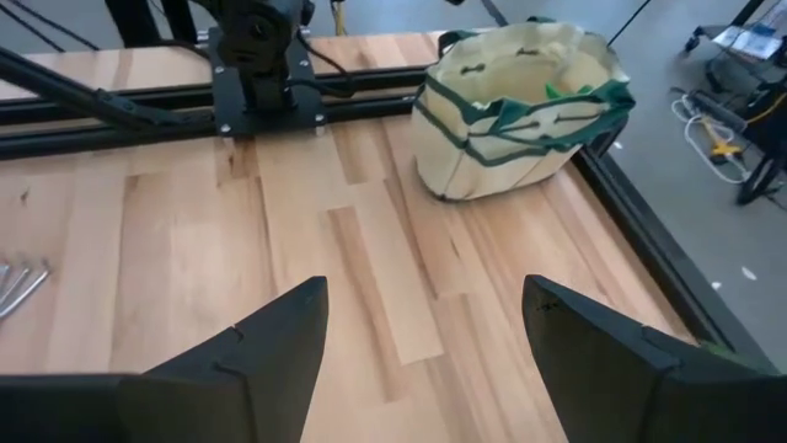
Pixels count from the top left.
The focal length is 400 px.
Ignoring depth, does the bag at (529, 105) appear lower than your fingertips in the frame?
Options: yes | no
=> no
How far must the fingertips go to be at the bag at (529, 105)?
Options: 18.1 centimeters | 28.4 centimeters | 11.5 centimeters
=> 28.4 centimeters
